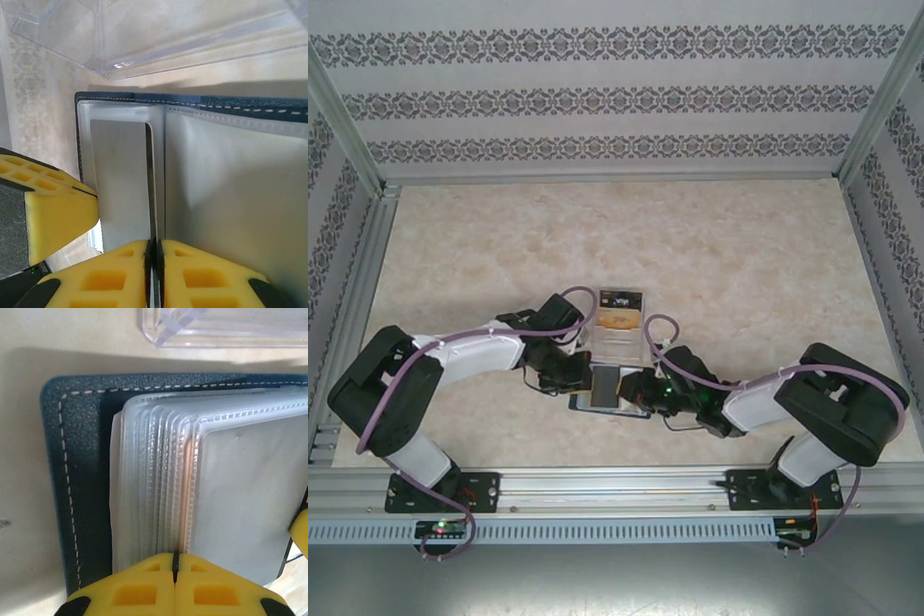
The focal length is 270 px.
Find the depth of the navy cover at [81, 474].
(a) 10.8 cm
(b) 7.4 cm
b
Compare the depth of pixel [282, 513] and pixel [197, 531]; which is closer to the camera?
(a) pixel [197, 531]
(b) pixel [282, 513]
a
Distance between pixel [265, 447] and the navy cover at [81, 474] please
(a) 2.8 cm
(b) 10.7 cm
(c) 21.0 cm
(d) 5.4 cm
d
In this photo, does pixel [240, 507] lie less than 20 cm from the point the shot was taken from?
(a) No
(b) Yes
b
I'm wondering how far pixel [197, 531] is from pixel [240, 507].
(a) 1.8 cm
(b) 3.4 cm
(c) 6.3 cm
a
How long would a straight line from pixel [267, 426] to pixel [297, 418] be?
1.3 cm
